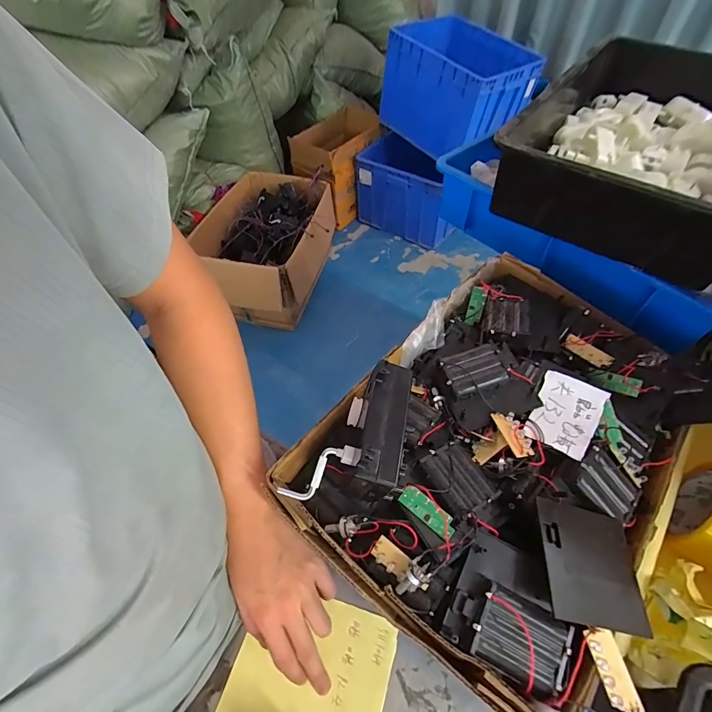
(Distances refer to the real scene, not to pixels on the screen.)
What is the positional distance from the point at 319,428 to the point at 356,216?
1984 millimetres

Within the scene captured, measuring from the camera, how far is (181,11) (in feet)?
4.192

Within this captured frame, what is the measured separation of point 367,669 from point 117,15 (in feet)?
5.928

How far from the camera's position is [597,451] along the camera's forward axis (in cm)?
32.7

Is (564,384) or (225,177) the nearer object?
(564,384)

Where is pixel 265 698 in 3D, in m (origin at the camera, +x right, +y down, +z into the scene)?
(-0.083, 0.312, 0.355)

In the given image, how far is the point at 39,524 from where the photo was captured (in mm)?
207

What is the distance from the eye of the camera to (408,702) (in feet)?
1.159

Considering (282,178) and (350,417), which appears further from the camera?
(282,178)

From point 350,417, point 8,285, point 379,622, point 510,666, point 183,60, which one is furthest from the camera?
point 183,60

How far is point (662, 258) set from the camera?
15.84 inches

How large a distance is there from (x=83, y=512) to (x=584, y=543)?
1.102 feet

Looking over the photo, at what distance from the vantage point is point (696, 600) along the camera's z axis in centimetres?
33.6

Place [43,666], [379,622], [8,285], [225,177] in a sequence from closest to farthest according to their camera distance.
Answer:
[8,285] < [43,666] < [379,622] < [225,177]

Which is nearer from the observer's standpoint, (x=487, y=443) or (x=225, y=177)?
(x=487, y=443)

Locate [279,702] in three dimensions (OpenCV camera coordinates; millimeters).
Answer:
(-70, 314, 353)

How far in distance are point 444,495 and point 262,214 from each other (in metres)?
1.628

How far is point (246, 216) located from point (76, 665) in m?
1.656

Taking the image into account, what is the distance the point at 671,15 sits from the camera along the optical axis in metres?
1.786

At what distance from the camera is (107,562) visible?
9.32 inches

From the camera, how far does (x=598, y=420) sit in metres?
0.352

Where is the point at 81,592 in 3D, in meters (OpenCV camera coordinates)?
(-0.160, 0.138, 0.227)

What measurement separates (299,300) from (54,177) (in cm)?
127.4
